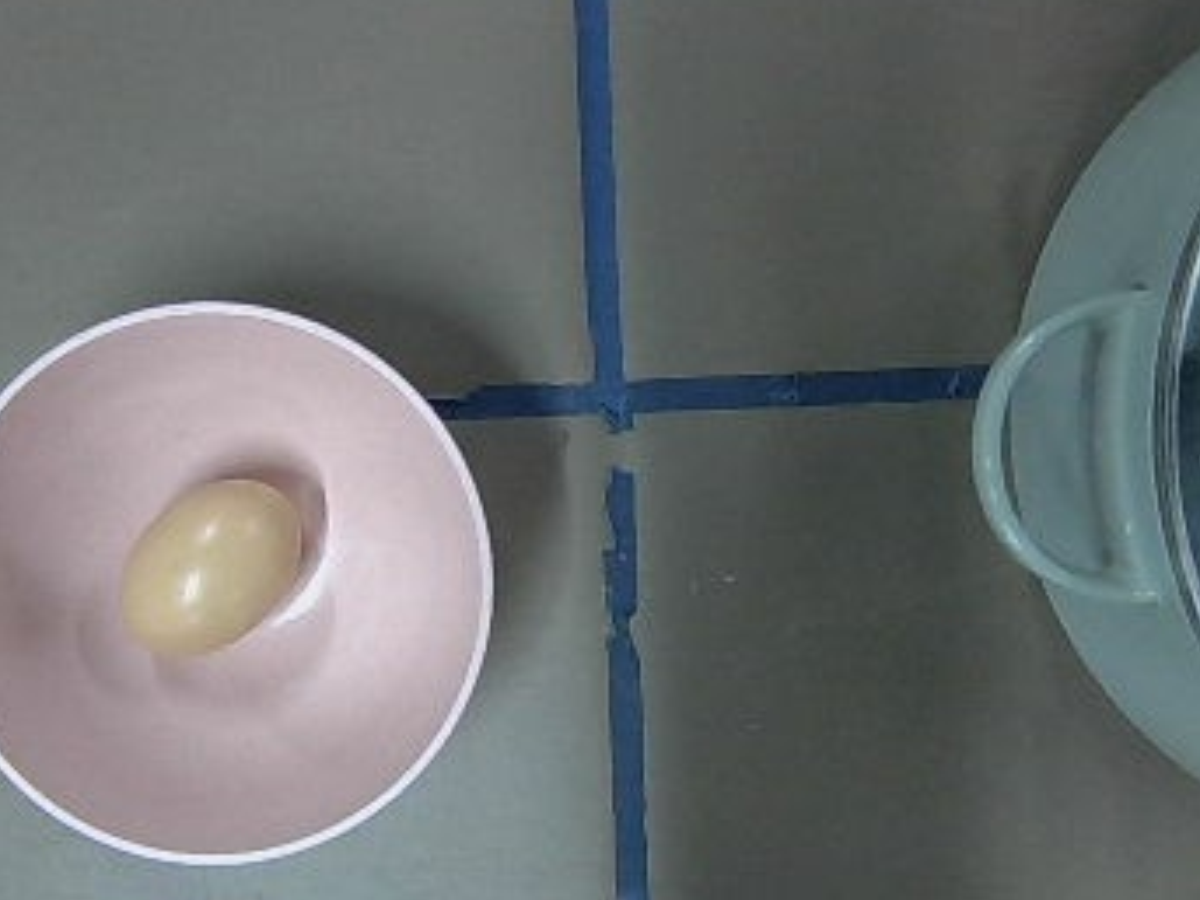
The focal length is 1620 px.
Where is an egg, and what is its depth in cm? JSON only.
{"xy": [211, 562], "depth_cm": 45.6}
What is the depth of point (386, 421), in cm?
44.9
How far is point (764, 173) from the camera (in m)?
0.489
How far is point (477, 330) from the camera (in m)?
0.493
